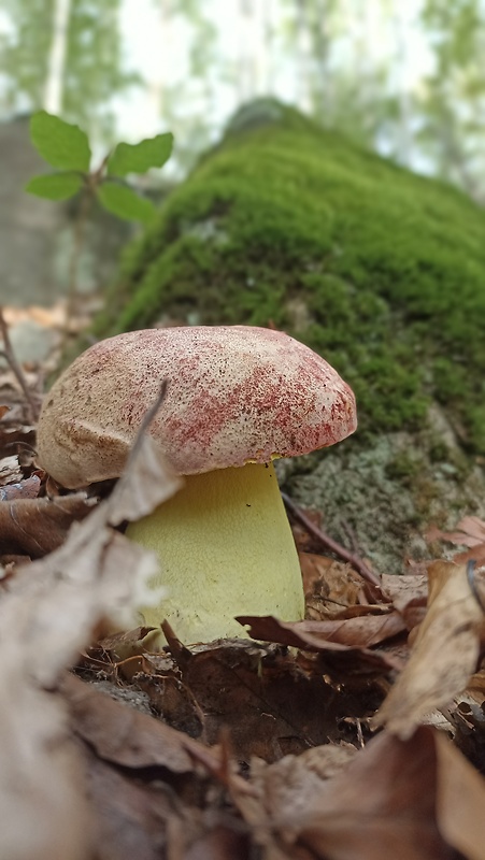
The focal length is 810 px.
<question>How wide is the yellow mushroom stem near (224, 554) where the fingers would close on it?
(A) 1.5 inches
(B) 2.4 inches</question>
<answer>(B)</answer>
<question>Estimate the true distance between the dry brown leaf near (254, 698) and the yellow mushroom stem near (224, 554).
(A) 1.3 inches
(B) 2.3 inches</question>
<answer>(B)</answer>
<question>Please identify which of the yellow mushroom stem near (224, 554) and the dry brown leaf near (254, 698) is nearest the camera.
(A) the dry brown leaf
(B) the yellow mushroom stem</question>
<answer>(A)</answer>
